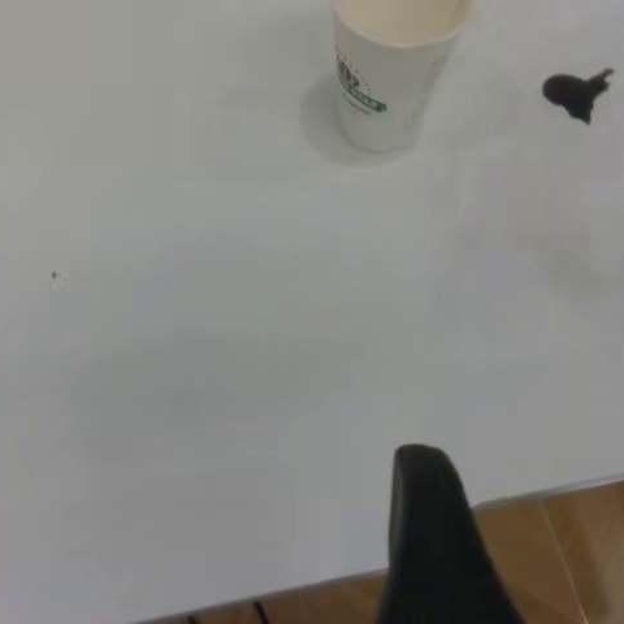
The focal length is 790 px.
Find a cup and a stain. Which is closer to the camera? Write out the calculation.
Cup: pixel (393, 70), depth: about 47.5 cm
Stain: pixel (575, 92), depth: about 60.2 cm
Comparison: 47.5 < 60.2
Closer to the camera: cup
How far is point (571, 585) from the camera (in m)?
1.463
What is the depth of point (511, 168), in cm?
57.4
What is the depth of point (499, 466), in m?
0.482
